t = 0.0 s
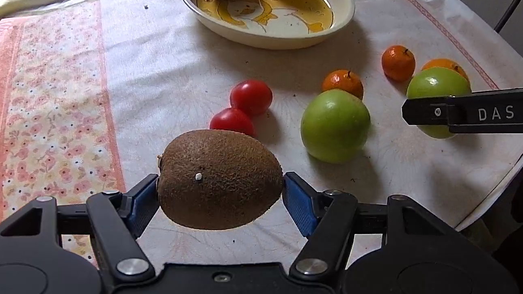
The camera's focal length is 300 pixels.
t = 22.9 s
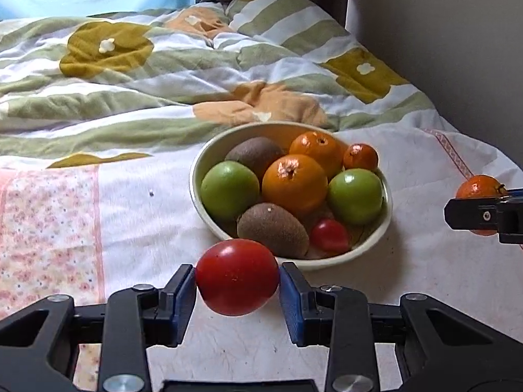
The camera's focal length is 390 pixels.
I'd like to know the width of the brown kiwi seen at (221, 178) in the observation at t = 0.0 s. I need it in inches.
2.2

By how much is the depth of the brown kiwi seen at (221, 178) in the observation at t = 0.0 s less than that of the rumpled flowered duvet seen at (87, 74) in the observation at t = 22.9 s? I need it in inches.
29.6

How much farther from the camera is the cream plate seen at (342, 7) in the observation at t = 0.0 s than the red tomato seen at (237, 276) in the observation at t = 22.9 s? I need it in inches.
6.8

